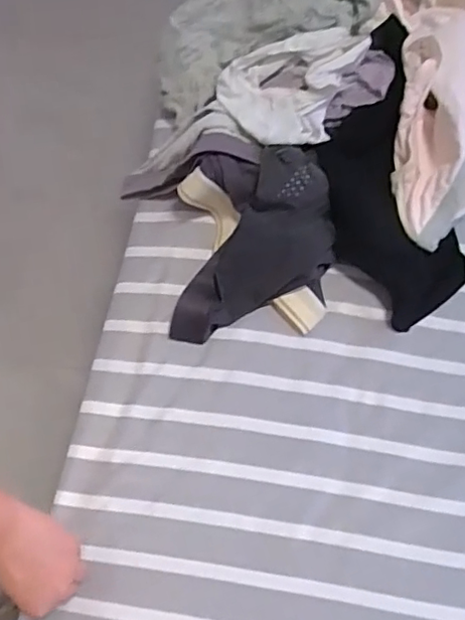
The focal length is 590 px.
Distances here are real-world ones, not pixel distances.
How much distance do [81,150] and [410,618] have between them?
983 millimetres

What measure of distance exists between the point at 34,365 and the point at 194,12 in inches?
26.76

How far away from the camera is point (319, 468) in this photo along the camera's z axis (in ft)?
1.819

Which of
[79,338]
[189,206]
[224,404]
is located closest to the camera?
[224,404]

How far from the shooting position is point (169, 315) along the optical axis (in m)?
0.616

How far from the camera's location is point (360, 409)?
1.888 ft

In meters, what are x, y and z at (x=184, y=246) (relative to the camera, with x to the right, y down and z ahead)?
(-0.052, -0.069, 0.641)

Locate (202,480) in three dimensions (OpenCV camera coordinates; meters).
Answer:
(-0.028, 0.158, 0.554)

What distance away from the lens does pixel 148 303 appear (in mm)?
626

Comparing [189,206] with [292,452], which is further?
[189,206]

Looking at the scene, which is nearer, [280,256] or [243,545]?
[243,545]

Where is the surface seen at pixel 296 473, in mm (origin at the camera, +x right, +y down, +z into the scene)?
(59, 152, 553)

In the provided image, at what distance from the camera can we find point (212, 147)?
611mm

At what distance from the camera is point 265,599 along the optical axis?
517 mm

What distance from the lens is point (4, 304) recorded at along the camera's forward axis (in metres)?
1.157

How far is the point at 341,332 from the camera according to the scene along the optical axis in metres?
0.602

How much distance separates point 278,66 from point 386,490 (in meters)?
0.446

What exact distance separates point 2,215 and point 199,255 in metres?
0.773

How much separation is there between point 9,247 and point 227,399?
31.48 inches

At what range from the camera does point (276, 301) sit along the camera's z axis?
0.605 metres

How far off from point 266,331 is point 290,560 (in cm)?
21.3

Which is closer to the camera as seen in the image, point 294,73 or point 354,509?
point 354,509

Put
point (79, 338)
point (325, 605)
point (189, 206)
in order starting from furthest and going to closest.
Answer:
point (79, 338)
point (189, 206)
point (325, 605)
